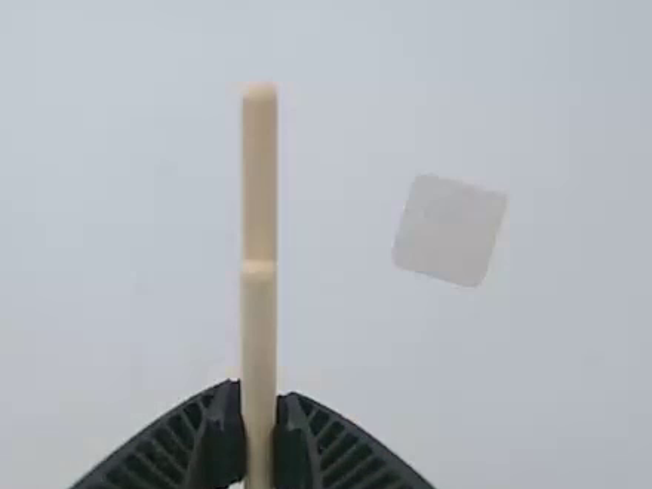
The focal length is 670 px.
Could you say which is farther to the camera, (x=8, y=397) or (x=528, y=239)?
(x=8, y=397)

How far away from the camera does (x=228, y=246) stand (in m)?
0.426

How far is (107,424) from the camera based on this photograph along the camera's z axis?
0.445m

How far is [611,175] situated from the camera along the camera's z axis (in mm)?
397

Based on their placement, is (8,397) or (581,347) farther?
(8,397)

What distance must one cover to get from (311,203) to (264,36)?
107 millimetres

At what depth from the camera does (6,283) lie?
1.465 ft

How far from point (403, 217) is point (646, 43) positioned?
16.8 cm

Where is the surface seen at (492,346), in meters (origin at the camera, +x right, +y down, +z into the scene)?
(0.102, 0.062, 0.411)

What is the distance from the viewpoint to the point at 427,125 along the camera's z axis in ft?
1.338

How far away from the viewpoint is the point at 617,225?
398 mm

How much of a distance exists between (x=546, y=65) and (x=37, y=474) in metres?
0.423

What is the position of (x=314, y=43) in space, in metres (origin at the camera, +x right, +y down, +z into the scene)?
(-0.007, -0.122, 0.413)

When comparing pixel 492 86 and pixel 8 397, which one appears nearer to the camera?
pixel 492 86

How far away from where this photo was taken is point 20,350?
0.449 meters

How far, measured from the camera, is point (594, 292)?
401 millimetres

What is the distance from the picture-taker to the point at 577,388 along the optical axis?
406 millimetres

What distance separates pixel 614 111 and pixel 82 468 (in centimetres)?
40.8

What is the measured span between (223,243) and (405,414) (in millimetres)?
159

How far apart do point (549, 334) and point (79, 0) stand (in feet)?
1.180

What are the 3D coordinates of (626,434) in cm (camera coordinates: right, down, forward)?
(18.1, 11.5, 40.5)
